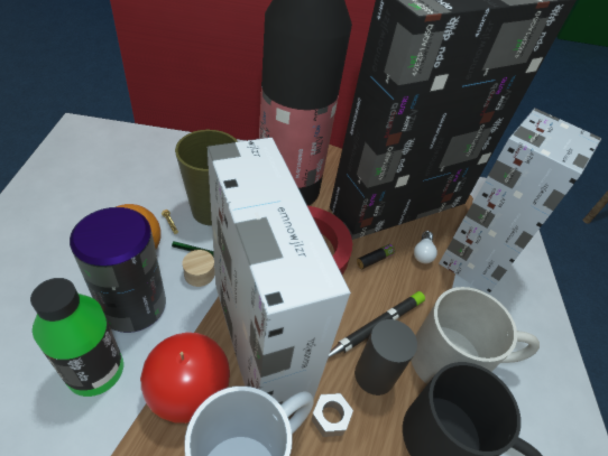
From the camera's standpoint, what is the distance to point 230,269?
1.202 feet

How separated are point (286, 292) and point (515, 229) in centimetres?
30.1

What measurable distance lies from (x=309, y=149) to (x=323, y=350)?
26.3 centimetres

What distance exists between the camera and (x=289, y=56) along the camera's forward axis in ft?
1.429

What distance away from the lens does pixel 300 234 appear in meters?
0.304

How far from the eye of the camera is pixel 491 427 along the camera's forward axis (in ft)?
1.309

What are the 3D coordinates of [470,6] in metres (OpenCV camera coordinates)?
(0.143, -0.191, 0.385)

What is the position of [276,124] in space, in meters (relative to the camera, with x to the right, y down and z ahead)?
(-0.031, -0.115, 0.500)

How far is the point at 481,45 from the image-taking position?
0.416 m

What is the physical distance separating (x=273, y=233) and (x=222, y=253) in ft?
0.347

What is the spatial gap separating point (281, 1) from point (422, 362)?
1.227 feet

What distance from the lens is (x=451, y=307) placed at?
465mm

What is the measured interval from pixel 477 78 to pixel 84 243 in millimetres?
399

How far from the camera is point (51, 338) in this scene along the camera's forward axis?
0.338 m

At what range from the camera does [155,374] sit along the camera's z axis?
366 millimetres

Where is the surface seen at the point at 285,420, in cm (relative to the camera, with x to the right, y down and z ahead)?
(-1.3, 13.2, 30.8)

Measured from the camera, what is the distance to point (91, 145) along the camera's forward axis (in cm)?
63.4
